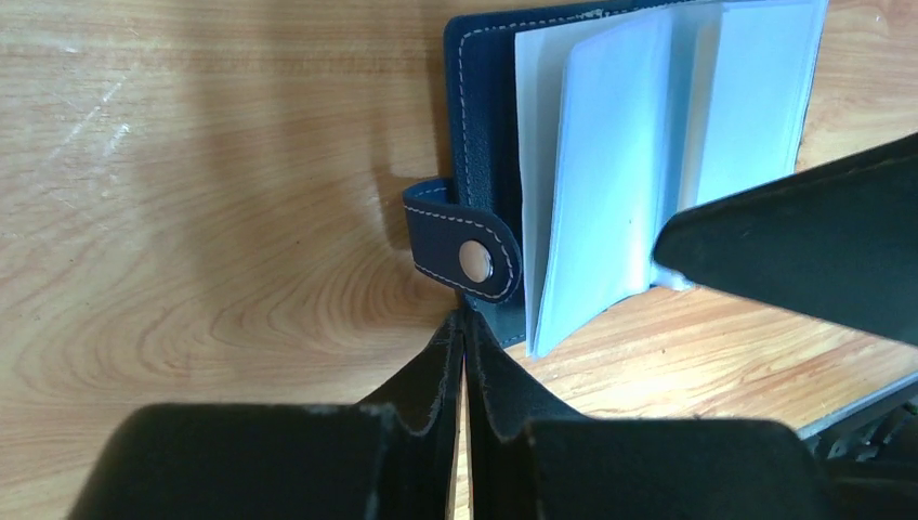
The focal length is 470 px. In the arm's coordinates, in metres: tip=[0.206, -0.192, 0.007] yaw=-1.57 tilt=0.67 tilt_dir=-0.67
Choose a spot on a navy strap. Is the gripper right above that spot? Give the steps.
Navy strap: at (447, 224)
Going straight down, the gripper lands at: (458, 315)
Offset right in the image ≈ -0.015 m
Offset up in the image ≈ 0.039 m
Image right, in the arm's axes = (cos(yaw), sin(yaw)) = (cos(-1.57), sin(-1.57)) = (0.001, -1.000)
Image up, in the arm's axes = (-sin(yaw), cos(yaw)) = (1.000, 0.001)
Move = offset right · image right + offset up · image up = -0.015 · (0.001, -1.000) + 0.039 · (1.000, 0.001) = (0.039, 0.015) m
Goal = tip + move = (0.206, -0.192) + (0.039, 0.015) = (0.245, -0.177) m
Length of the move = √(0.039² + 0.015²) = 0.042 m
Lined up (within 0.02 m)? 0.042 ≥ 0.02, so no
